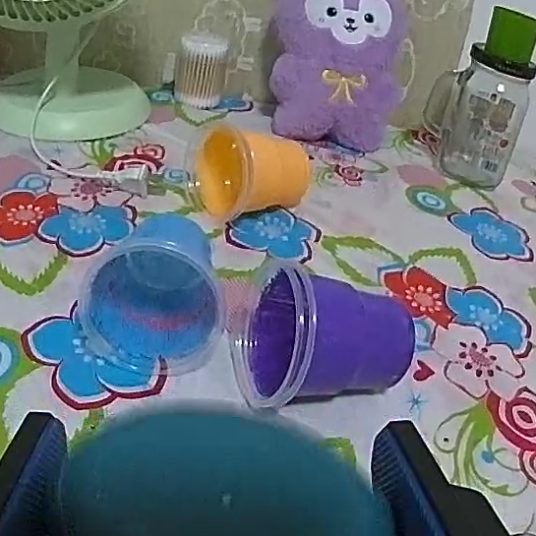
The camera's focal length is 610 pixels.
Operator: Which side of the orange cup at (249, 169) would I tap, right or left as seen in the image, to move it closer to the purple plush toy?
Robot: left
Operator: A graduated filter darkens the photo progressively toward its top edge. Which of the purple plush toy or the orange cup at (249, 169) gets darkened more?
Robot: the purple plush toy
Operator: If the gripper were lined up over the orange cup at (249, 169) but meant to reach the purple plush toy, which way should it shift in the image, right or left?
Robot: right
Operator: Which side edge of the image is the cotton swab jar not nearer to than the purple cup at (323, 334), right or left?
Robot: right
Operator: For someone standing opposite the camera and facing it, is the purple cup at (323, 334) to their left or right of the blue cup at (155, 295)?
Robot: left
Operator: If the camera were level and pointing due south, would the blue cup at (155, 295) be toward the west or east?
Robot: east
